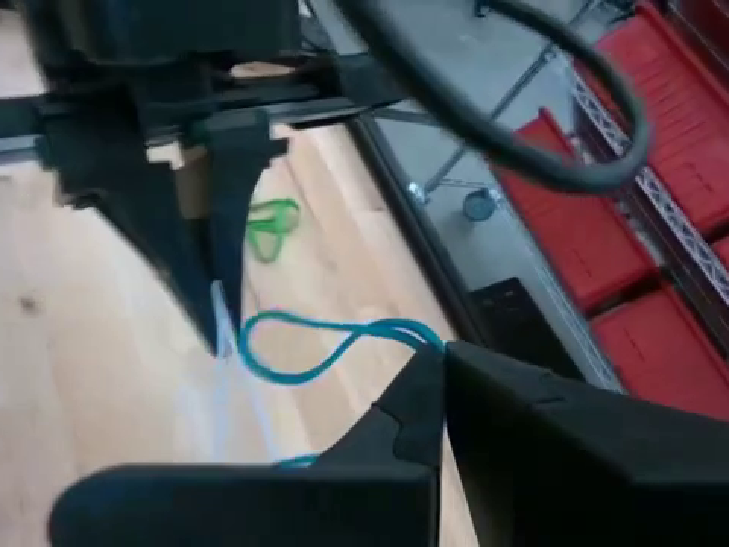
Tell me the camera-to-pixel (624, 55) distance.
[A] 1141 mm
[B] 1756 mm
A
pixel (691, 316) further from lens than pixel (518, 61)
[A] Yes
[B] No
B
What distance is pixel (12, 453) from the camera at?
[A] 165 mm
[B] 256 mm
B
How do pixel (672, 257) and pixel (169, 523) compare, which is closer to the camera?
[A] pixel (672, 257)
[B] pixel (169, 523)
B
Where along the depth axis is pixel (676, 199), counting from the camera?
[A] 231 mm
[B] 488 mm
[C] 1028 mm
C
